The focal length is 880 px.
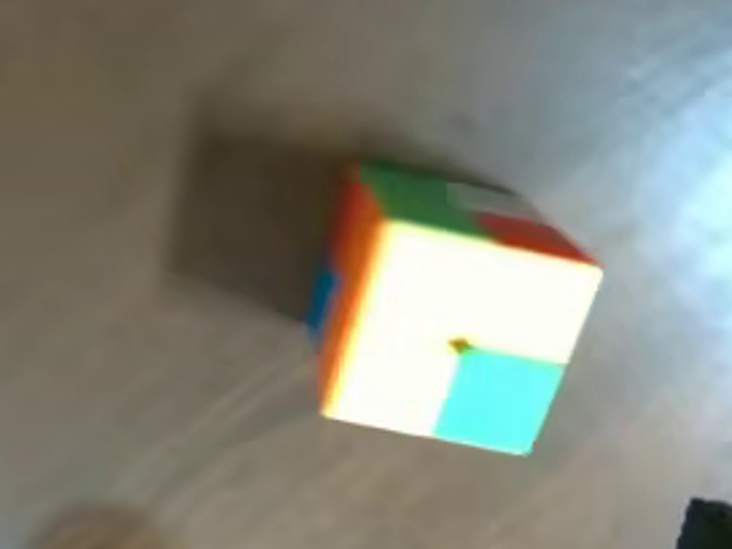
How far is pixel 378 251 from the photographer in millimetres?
186

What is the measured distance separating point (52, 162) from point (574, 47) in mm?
136

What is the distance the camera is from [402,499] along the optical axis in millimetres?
273

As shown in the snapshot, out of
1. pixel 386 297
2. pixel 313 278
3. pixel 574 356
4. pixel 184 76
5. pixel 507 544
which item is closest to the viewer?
pixel 386 297

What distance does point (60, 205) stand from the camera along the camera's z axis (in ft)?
0.725

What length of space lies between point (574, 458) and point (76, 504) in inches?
5.94

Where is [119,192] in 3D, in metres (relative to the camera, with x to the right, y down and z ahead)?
(-0.065, -0.021, 0.222)

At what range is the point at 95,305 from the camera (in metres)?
0.233

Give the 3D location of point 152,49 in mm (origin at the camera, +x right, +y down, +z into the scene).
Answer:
(-53, -56, 209)

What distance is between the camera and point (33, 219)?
221 millimetres

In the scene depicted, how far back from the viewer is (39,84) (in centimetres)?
20.8

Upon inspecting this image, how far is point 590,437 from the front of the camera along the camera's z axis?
10.77 inches

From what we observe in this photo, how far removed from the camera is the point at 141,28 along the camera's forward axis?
20.7cm

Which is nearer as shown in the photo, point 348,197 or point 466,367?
point 466,367

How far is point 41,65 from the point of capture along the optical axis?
0.207 m

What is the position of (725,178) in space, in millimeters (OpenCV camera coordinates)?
(96, -26, 247)

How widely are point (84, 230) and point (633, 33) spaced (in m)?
0.150

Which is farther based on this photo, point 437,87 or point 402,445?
point 402,445

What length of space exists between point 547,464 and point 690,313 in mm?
61

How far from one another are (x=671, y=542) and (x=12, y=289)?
218 millimetres

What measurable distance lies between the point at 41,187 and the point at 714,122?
0.178m

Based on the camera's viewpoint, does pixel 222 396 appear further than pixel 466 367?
Yes

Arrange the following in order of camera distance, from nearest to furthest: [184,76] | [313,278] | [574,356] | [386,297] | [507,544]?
[386,297], [184,76], [313,278], [574,356], [507,544]
